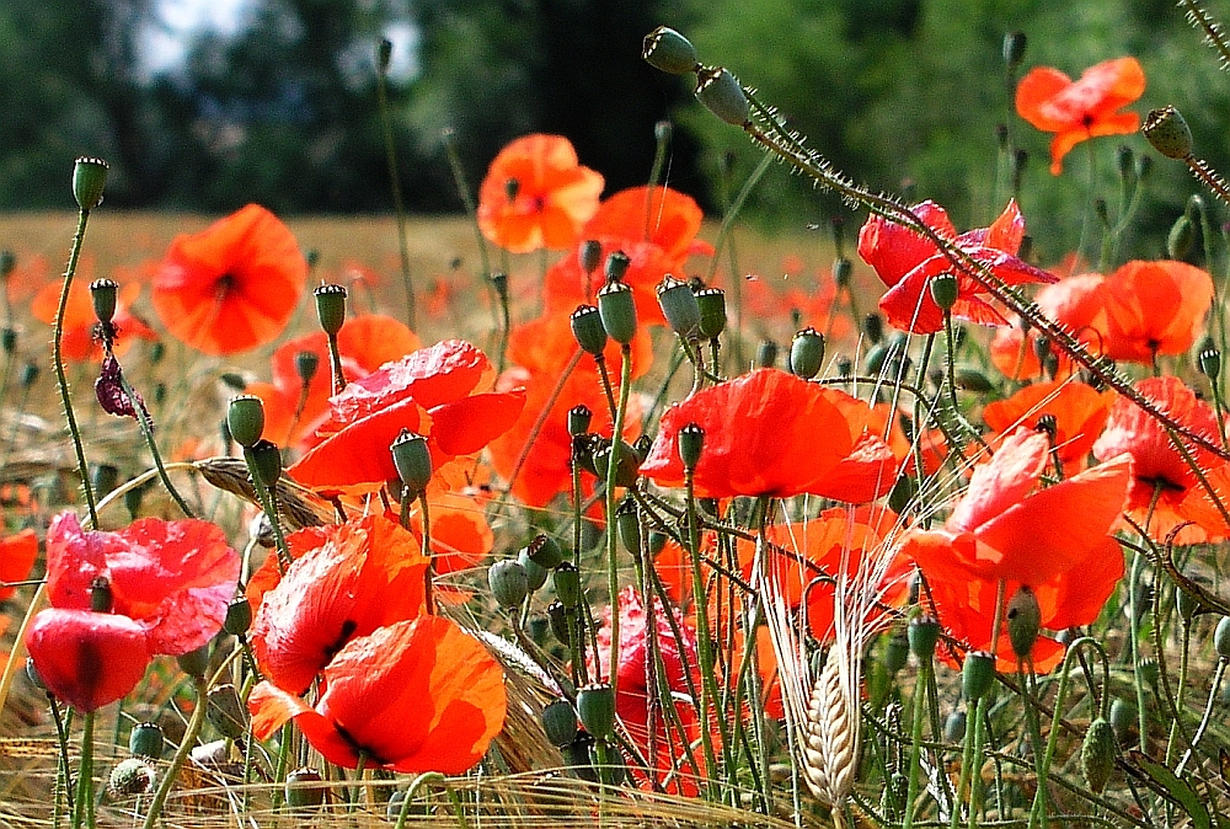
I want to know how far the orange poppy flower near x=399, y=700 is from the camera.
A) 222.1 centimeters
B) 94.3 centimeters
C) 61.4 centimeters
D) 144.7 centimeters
C) 61.4 centimeters
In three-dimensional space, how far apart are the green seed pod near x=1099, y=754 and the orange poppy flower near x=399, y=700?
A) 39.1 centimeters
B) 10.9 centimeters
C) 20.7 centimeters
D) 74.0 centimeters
C) 20.7 centimeters
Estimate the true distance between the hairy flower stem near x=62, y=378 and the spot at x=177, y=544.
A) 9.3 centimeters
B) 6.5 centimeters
A) 9.3 centimeters
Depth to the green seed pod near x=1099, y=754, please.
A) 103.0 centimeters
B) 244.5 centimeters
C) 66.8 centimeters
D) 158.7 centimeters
C) 66.8 centimeters
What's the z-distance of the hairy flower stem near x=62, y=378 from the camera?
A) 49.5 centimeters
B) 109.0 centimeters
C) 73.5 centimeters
C) 73.5 centimeters
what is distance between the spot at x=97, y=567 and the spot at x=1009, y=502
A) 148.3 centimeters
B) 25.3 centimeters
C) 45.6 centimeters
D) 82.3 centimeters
B) 25.3 centimeters
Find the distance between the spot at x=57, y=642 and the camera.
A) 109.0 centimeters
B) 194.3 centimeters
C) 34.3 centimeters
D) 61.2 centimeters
D) 61.2 centimeters
